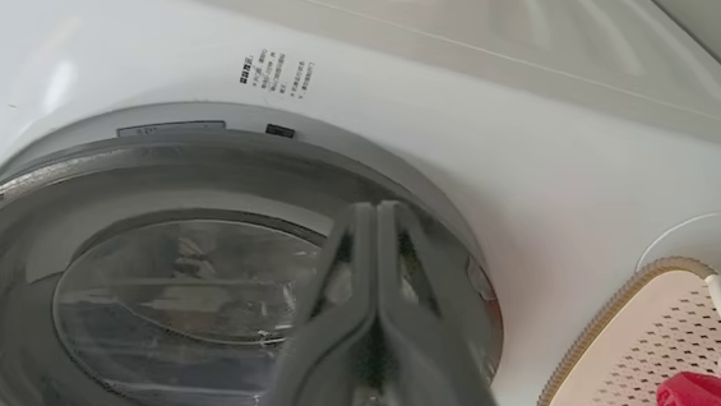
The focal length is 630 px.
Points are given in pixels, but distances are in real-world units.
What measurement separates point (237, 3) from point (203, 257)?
0.207m

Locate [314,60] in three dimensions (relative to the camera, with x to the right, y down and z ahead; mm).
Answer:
(-31, -90, 393)

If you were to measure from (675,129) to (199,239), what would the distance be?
0.351 meters

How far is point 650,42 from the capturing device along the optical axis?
54.5 centimetres

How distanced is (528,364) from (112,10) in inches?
18.62

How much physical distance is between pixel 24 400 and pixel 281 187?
32.7cm

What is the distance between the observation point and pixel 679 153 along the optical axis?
0.451 meters

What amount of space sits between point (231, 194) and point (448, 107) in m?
0.156

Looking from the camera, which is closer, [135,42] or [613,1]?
[135,42]

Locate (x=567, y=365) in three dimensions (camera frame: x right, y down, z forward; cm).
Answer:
(17.2, 13.6, 55.5)

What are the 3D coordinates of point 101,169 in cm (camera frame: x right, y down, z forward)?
(-16.2, -2.1, 38.9)

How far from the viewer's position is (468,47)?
42.1cm

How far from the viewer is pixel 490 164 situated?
45.4 centimetres

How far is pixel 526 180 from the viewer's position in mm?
465

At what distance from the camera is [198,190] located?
16.35 inches

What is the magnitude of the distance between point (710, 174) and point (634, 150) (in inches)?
2.58

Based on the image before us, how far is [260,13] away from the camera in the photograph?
37.7cm

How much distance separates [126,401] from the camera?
2.032ft

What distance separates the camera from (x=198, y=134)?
384 mm

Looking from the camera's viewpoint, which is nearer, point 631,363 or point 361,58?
point 361,58
